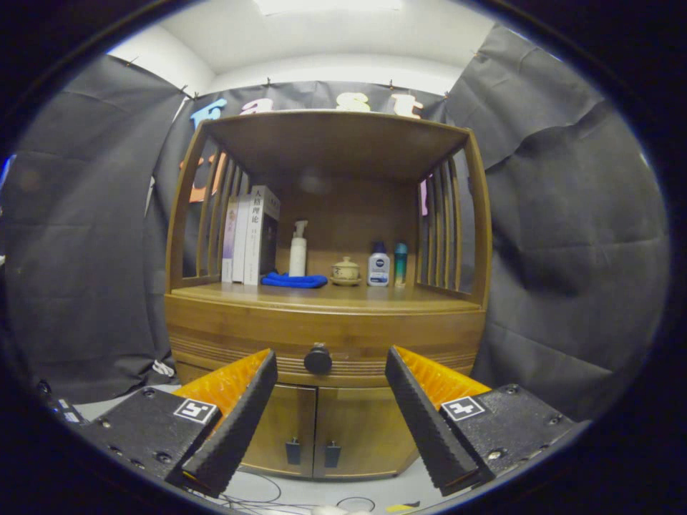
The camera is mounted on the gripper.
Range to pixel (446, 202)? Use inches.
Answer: The camera is 19.5in from pixel (446, 202).
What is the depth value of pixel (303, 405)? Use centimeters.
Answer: I'd say 30.3cm.
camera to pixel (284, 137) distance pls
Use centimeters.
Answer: 43.0cm from the camera.
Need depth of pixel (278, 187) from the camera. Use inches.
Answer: It's 27.3in away.
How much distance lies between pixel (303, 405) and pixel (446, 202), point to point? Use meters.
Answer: About 0.568m apart.
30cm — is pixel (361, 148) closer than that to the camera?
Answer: no
